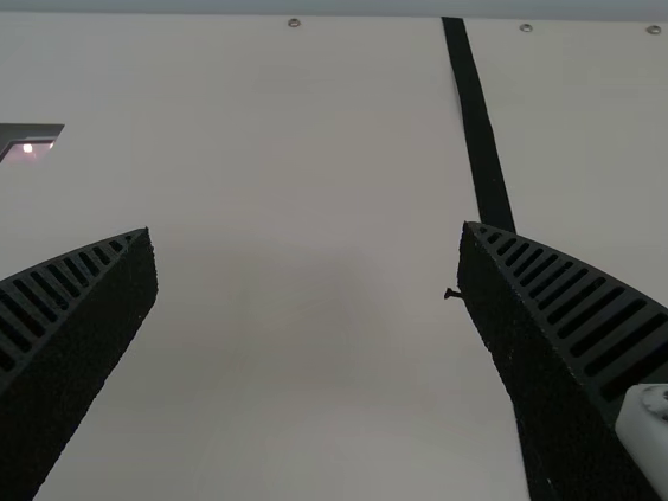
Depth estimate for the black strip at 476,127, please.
0.405 meters
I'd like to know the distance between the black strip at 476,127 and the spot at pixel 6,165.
0.401 meters
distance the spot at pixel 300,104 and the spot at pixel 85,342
0.371 meters
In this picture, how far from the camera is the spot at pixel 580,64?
0.462 meters
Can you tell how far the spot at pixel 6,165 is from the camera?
0.385 meters
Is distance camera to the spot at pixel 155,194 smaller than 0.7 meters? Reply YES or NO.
YES
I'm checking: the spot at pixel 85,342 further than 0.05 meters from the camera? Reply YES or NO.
YES
